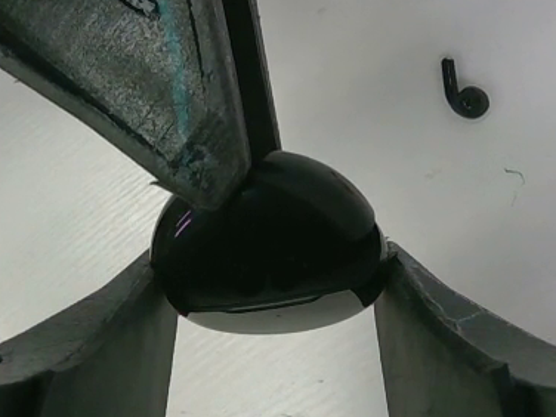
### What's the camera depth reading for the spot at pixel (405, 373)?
0.113 metres from the camera.

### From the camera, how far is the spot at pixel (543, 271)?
That's 0.266 metres.

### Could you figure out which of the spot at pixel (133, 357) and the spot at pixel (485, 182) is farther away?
Probably the spot at pixel (485, 182).

